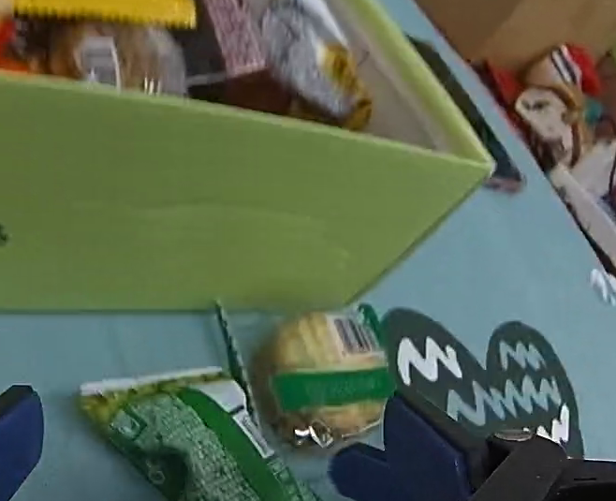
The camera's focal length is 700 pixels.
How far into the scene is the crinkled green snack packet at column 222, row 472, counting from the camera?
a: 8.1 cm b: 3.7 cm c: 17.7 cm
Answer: c
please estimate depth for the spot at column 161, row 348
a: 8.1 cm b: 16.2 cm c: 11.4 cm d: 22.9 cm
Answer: d
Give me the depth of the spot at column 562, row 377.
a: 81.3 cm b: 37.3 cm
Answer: b
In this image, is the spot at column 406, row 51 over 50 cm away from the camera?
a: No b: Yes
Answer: a
